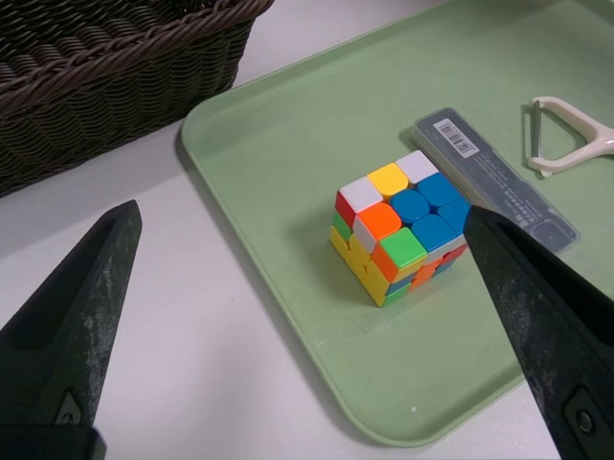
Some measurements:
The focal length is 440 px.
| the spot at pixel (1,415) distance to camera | 57 mm. |
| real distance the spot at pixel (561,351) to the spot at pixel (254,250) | 209 mm. |
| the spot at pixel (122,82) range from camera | 252 mm. |
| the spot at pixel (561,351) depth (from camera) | 84 mm. |
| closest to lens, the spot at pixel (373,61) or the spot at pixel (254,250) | The spot at pixel (254,250). |
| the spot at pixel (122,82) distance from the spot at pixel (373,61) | 206 mm. |
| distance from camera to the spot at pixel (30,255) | 272 mm. |
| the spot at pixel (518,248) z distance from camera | 101 mm. |
